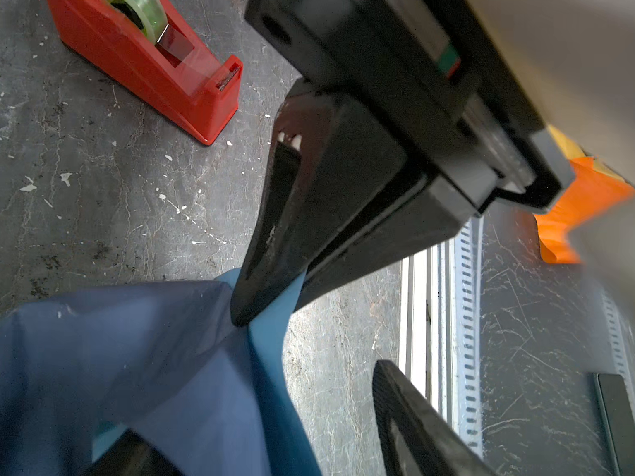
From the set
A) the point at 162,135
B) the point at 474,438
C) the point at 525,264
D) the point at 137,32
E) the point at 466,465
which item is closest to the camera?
the point at 466,465

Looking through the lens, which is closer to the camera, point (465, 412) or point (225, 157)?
point (225, 157)

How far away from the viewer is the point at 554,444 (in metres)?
0.416

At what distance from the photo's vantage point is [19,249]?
180 millimetres

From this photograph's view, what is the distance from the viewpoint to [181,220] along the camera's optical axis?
24.0cm

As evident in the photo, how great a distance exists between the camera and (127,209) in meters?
0.220

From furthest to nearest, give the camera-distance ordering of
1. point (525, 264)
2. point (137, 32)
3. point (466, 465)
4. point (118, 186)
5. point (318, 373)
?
point (525, 264), point (318, 373), point (118, 186), point (137, 32), point (466, 465)

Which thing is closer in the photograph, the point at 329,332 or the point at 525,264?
the point at 329,332

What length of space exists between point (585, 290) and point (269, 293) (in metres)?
0.671

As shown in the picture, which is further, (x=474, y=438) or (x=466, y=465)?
(x=474, y=438)

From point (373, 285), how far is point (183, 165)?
0.238 meters

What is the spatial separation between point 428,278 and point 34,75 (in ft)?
1.480

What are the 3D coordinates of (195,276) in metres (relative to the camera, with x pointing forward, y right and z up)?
(0.236, -0.109, -0.032)

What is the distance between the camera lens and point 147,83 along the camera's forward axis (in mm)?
218

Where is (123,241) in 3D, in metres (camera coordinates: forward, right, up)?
(0.214, -0.161, -0.003)

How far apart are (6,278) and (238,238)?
16.9cm

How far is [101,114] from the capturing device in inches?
8.81

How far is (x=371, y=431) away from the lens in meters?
0.291

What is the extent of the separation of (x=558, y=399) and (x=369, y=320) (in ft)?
1.091

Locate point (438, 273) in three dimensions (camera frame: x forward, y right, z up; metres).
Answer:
(0.386, 0.155, -0.042)

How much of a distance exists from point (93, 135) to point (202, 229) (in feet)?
0.393

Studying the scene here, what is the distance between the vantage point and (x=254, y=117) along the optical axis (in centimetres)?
30.0

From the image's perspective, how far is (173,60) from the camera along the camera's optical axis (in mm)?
216
